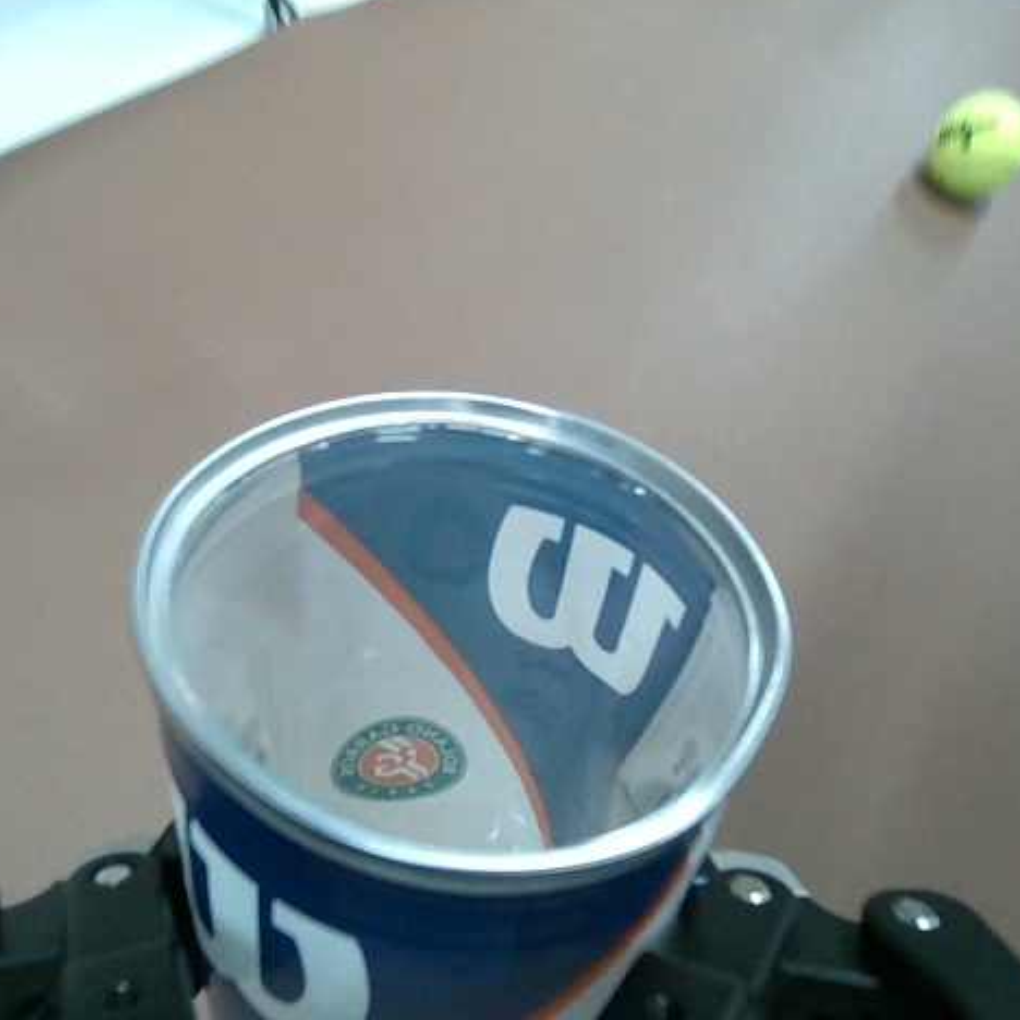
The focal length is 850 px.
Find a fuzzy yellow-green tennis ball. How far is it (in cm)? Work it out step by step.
Location: (981, 138)
Edge pixels: (962, 200), (999, 90)
Apparent size = √((999 - 962)² + (200 - 90)²) = 116 px
Actual size ≈ 8.1 cm
Depth = focal length · actual size / apparent size = 850 · 8.1 / 116 = 59.4 cm
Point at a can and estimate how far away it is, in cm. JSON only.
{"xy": [465, 648], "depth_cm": 15.9}
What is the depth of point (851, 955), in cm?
10.5
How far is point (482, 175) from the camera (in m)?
0.535
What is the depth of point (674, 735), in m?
0.141
